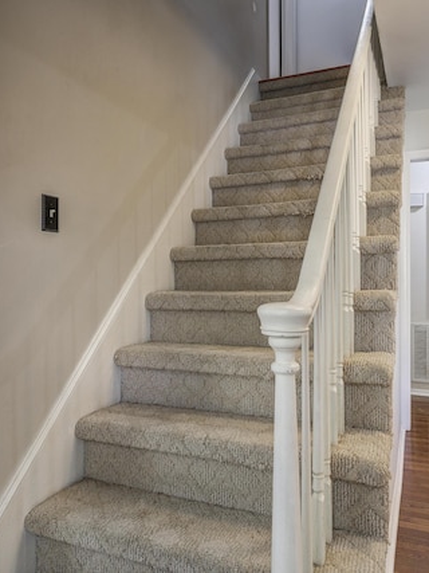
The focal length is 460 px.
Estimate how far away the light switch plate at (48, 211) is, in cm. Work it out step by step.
Endpoints: (50, 195), (49, 232)
True size ≈ 12.1 cm
Size in pixels = √((50 − 49)² + (232 − 195)²) = 37 px
Distance = focal length × true size ÷ size in pixels = 460 × 12.1 ÷ 37 = 150.4 cm
